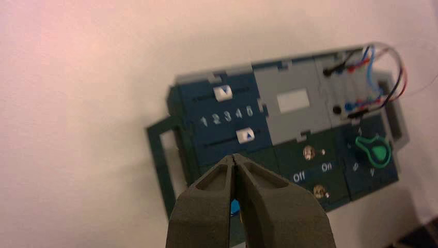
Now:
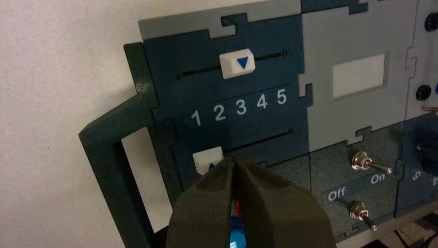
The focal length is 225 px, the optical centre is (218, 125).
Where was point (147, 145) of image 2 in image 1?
[171, 159]
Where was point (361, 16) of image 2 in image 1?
[285, 71]
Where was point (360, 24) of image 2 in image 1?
[286, 74]
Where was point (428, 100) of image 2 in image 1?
[342, 114]
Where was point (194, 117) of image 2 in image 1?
[202, 120]
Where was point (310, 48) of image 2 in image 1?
[261, 86]
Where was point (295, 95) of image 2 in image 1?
[257, 110]
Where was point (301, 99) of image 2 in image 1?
[261, 112]
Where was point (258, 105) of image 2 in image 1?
[237, 114]
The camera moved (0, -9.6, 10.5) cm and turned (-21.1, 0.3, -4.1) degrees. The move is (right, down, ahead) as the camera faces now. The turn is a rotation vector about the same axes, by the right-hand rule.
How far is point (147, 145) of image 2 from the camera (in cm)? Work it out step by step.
Match in image 1: (171, 159)
Lens distortion: small
Without the rotation = (171, 159) rotated by (21.1, -0.3, 4.1) degrees = (170, 72)
Disparity in y = 72 − 145 = -73 px
Pixels from centre = 72 − 125 = -53 px
Depth = (focal length × move down − pixels from centre × move ahead) / disparity = (225 × (-9.6) − (-53) × 10.5) / (-73) = (-2160 − (-556.5)) / (-73) = -1603.5 / (-73) = 22.0 cm
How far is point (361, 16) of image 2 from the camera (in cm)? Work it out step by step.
Match in image 1: (285, 71)
Lens distortion: small
Without the rotation = (285, 71) rotated by (21.1, -0.3, 4.1) degrees = (303, -24)
Disparity in x = 303 − 361 = -58 px
Pixels from centre = 303 − 218 = 85 px
Depth = (focal length × move right − pixels from centre × move ahead) / disparity = (225 × 0 − 85 × 10.5) / (-58) = (0 − 892.5) / (-58) = -892.5 / (-58) = 15.4 cm
